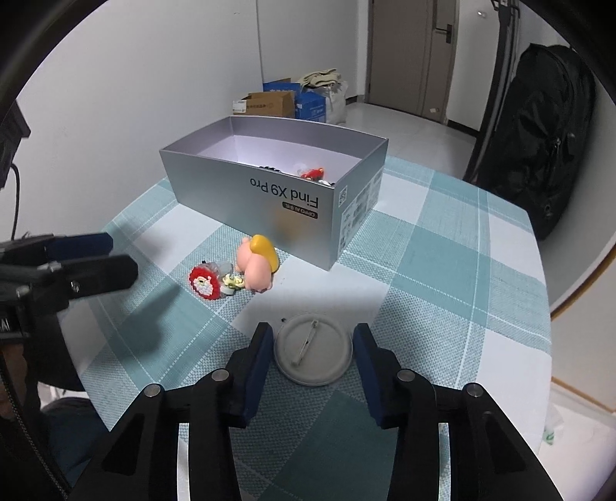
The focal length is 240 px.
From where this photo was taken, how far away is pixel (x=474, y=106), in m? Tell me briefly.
Pixel (x=474, y=106) sits 1.404 m from the camera.
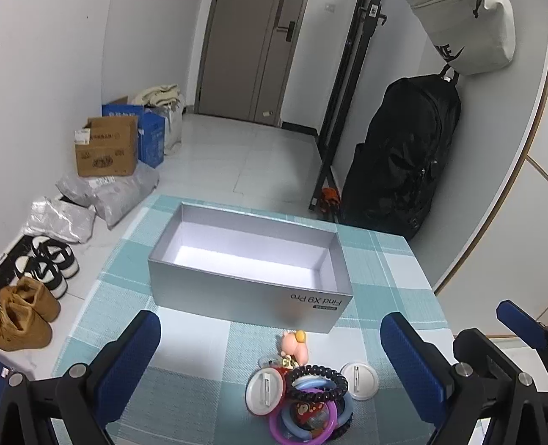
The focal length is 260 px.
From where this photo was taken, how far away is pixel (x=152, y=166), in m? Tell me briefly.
Pixel (x=152, y=166) sits 1.255 m from the camera.
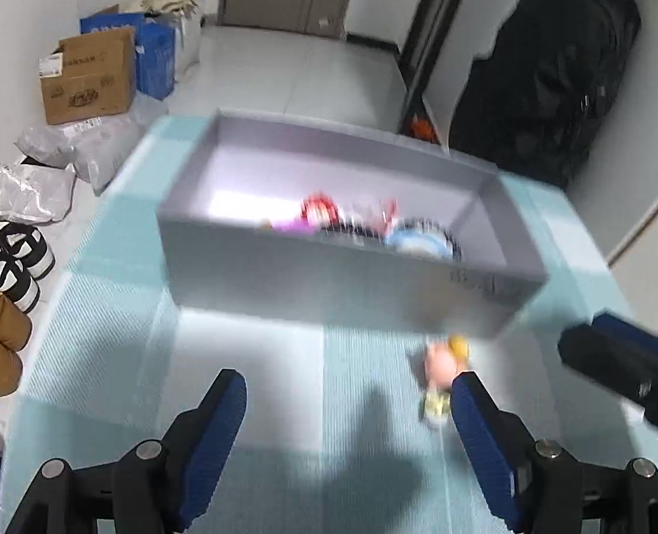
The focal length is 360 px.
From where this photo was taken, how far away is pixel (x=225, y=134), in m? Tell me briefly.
Pixel (x=225, y=134) sits 0.198 m from the camera.
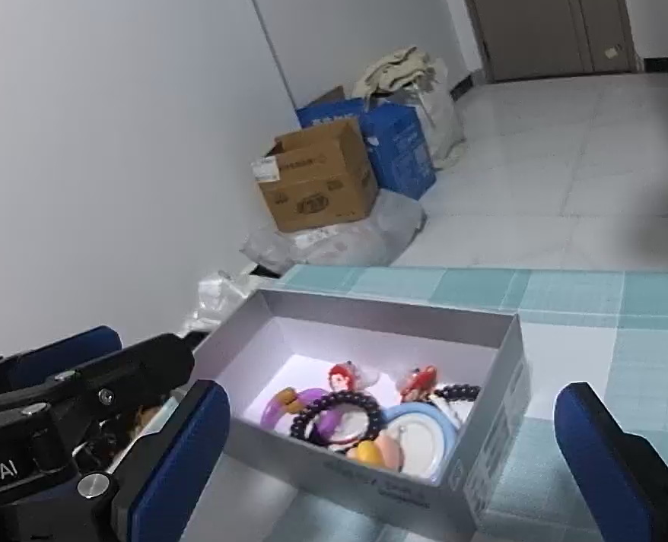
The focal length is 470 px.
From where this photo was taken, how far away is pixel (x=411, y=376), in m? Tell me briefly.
Pixel (x=411, y=376) sits 0.258 m from the camera.
